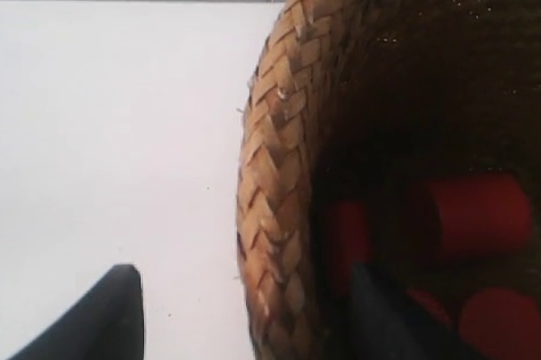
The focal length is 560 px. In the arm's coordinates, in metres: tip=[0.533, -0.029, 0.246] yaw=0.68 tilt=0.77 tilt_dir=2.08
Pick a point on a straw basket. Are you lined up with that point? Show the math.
Straw basket: at (437, 48)
Spot straight below the gripper: (246, 304)
Offset right in the image ≈ 0.093 m
Offset up in the image ≈ 0.115 m
Image right, in the arm's axes = (cos(yaw), sin(yaw)) = (cos(0.68), sin(0.68)) = (0.778, 0.629)
Image up, in the arm's axes = (-sin(yaw), cos(yaw)) = (-0.629, 0.778)
Move = offset right * image right + offset up * image up = 0.093 * (0.778, 0.629) + 0.115 * (-0.629, 0.778) = (0.000, 0.148) m
Target = tip + move = (0.533, -0.029) + (0.000, 0.148) = (0.533, 0.119) m
Distance to move = sqrt(0.000^2 + 0.148^2) = 0.148 m
Lined up (within 0.02 m)? 0.148 >= 0.02, so no
